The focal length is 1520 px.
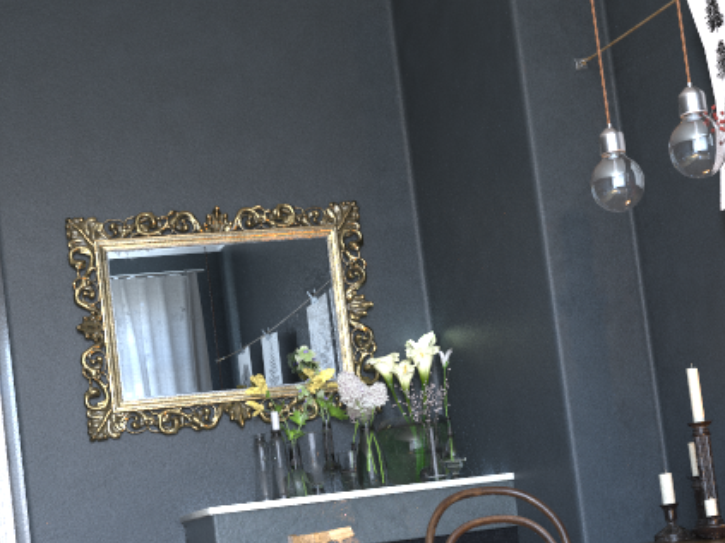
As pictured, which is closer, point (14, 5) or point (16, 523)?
point (14, 5)

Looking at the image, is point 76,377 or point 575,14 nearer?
point 575,14

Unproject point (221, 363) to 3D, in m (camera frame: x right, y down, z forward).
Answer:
(-0.49, 0.32, 5.28)

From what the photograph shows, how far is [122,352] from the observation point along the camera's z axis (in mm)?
5201

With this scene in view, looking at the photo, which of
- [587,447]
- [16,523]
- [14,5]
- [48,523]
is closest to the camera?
[587,447]

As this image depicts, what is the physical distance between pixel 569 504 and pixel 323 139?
1.79m

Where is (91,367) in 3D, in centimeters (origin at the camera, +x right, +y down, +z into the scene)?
(-92, 33, 515)

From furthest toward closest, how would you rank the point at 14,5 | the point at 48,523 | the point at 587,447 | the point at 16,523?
the point at 16,523 > the point at 14,5 > the point at 48,523 > the point at 587,447

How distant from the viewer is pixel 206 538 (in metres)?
4.73

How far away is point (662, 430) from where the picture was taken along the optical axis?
4.49 metres

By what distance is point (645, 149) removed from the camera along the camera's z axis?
451 cm

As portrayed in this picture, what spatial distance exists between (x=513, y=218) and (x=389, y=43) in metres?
1.25

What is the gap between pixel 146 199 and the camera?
17.6 ft

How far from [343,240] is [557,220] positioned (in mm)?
1142

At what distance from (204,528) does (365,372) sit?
969mm

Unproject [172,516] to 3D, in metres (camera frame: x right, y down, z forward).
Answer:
(-0.65, 0.84, 5.15)

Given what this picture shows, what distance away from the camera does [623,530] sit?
173 inches

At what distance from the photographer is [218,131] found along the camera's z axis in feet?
17.9

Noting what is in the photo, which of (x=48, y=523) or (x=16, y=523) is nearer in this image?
(x=48, y=523)

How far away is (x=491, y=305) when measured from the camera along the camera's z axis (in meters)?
4.95

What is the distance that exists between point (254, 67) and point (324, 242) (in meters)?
0.68

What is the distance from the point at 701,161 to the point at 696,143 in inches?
1.5

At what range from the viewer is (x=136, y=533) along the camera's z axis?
5.11 meters
